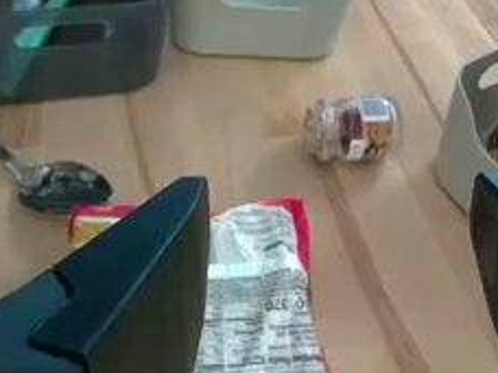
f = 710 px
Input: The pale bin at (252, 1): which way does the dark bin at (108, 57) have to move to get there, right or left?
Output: right
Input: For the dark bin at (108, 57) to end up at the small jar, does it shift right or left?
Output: right
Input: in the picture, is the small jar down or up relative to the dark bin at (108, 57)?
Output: down
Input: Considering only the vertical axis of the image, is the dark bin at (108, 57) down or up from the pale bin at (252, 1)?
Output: down
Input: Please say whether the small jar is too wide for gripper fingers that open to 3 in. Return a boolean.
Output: false
